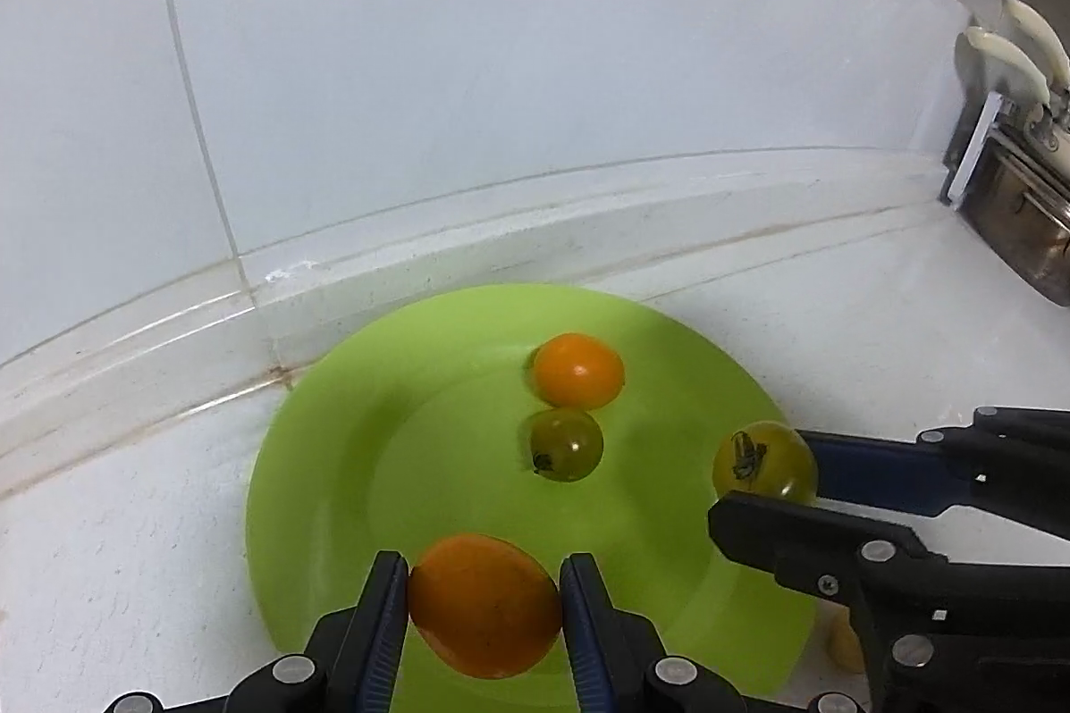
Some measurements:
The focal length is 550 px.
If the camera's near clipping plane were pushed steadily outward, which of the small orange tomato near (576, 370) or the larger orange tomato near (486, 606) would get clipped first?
the larger orange tomato

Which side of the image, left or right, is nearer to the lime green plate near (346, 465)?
left

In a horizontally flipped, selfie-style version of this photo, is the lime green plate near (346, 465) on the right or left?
right

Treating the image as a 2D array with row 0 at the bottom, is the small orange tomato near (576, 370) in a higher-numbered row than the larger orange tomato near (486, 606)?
yes

